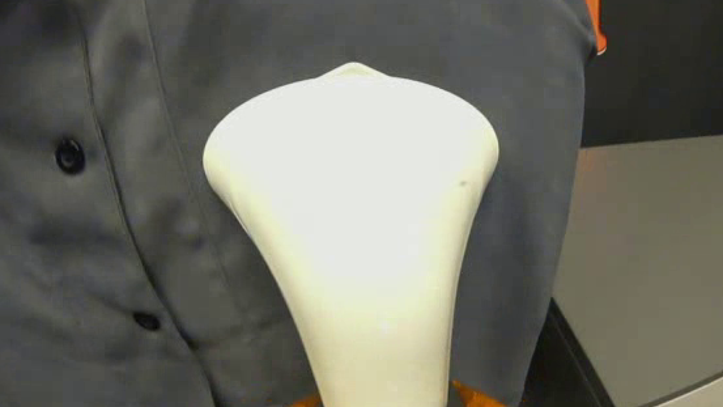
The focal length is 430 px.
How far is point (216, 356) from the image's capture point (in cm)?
22.2

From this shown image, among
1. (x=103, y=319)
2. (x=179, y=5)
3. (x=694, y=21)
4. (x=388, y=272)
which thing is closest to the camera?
(x=388, y=272)

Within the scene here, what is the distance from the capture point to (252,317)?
0.704 ft

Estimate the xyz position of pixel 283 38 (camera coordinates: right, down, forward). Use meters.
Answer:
(-0.034, -0.080, 0.166)

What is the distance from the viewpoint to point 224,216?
191 mm

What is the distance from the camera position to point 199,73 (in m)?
0.163

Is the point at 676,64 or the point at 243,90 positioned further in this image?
the point at 676,64

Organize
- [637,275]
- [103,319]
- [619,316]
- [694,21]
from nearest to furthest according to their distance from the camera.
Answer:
[103,319] → [619,316] → [637,275] → [694,21]

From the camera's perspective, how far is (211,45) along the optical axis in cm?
16.0

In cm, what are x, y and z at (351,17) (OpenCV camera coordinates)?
(-0.6, -9.1, 16.8)

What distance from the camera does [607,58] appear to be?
34.83 inches

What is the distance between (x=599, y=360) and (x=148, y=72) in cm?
29.3

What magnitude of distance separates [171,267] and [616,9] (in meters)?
1.118

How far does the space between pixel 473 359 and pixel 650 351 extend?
116 mm

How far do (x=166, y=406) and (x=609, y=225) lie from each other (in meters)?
0.381

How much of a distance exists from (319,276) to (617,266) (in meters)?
0.261

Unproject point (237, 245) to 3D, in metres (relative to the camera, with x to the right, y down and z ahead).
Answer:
(-0.059, 0.022, 0.198)

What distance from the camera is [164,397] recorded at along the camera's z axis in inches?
9.08

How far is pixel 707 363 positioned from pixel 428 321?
0.725ft

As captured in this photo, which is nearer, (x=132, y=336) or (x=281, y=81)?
(x=281, y=81)

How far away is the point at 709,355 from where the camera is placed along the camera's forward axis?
18.9cm

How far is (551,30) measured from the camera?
0.172 metres

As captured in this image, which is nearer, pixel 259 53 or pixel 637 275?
pixel 259 53
